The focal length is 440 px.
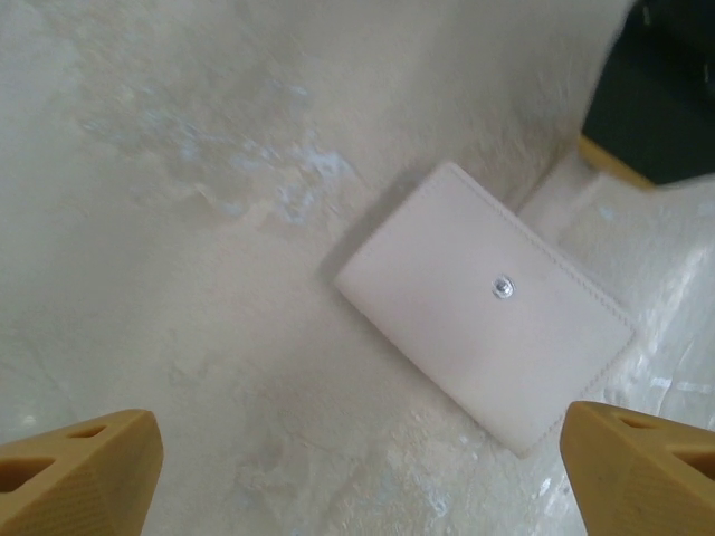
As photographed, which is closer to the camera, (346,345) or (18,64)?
(346,345)

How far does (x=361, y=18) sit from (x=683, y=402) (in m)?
0.237

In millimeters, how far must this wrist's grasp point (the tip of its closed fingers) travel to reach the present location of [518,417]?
105

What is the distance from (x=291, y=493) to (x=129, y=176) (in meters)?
0.174

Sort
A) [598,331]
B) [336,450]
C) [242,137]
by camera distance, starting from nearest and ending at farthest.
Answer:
[598,331], [336,450], [242,137]

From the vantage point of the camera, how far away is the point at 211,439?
19.6 centimetres

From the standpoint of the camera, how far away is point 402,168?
0.695ft

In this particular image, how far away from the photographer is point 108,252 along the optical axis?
217mm

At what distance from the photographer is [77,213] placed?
8.75 inches

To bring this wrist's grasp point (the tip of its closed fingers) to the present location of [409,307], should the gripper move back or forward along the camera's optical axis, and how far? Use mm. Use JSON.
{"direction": "forward", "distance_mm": 86}

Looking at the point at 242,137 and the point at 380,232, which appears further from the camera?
the point at 242,137

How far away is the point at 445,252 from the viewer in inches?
7.00

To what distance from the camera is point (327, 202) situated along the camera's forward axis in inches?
8.35

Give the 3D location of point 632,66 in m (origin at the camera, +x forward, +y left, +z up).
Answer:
(0.129, -0.084, 0.060)

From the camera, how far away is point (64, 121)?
233 millimetres

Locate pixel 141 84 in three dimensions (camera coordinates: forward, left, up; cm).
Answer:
(23.3, 11.4, 9.8)

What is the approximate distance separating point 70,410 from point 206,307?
0.080 metres

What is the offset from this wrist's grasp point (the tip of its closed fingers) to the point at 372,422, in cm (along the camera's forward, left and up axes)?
(9.8, -0.8, -3.5)

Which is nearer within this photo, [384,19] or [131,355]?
[131,355]

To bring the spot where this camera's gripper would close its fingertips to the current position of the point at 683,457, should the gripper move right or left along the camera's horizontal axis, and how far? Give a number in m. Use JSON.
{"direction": "right", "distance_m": 0.053}

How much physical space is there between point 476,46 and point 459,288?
13.0cm

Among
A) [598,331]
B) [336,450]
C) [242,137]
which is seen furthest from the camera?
[242,137]

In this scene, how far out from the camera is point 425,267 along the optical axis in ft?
0.586

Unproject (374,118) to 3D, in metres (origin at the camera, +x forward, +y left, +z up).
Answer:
(0.218, -0.011, 0.073)

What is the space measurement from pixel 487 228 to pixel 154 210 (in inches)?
6.33

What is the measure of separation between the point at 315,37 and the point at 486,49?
0.089 meters

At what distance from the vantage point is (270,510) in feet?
0.620
